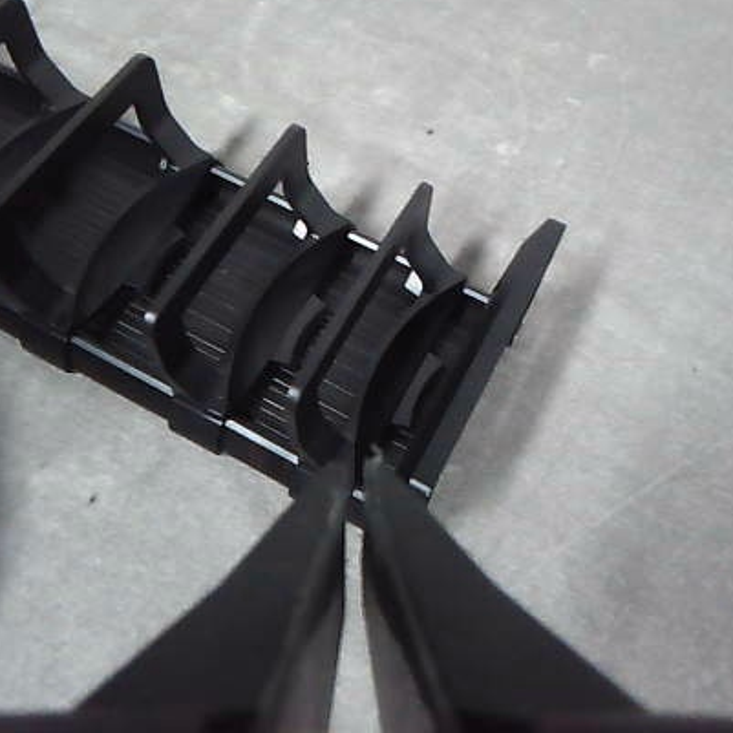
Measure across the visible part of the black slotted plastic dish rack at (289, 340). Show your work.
True size ~ 12.7 cm
Edge pixels: (27, 347), (153, 65)
Size in pixels = sqrt((153 - 27)**2 + (347 - 65)**2) = 309 px
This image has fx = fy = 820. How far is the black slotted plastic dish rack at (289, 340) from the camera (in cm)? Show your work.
Distance from the camera = focal length * true size / size in pixels = 820 * 12.7 / 309 = 33.7 cm
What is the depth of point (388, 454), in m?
0.320
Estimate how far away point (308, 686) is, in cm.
8.6
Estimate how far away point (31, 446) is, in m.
0.329
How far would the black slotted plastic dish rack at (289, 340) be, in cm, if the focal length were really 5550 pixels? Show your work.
Distance from the camera = focal length * true size / size in pixels = 5550 * 12.7 / 309 = 228.1 cm
